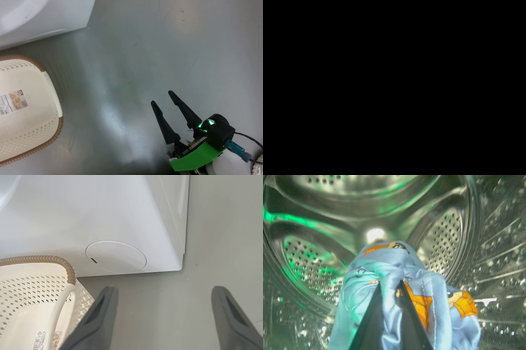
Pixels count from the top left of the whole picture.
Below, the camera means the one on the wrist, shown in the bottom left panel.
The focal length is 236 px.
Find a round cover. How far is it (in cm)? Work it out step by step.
Position in the image: (115, 256)
Edges: (87, 257), (145, 257)
Size in the image = 145 - 87 = 58 px
Real size ≈ 10.8 cm
Depth = focal length · real size / size in the image = 236 · 10.8 / 58 = 43.9 cm
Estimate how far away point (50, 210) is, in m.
0.32
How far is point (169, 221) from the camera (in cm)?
35.6
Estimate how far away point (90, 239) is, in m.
0.37
